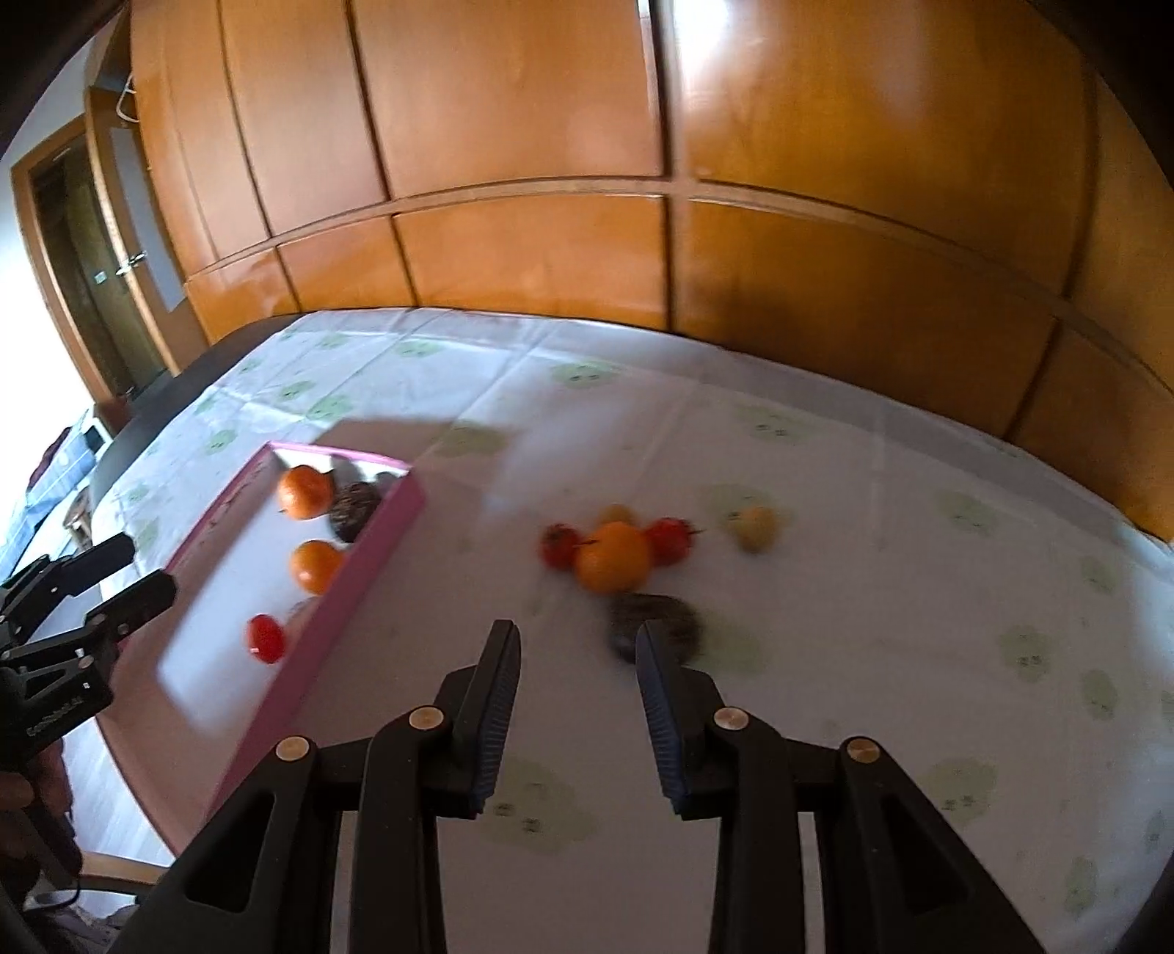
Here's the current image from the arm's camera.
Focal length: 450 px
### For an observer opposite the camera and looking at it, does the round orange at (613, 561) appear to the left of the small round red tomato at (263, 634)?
yes

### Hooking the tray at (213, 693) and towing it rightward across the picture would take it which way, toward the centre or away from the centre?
toward the centre

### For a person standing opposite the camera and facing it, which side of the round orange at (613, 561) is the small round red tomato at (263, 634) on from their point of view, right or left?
right

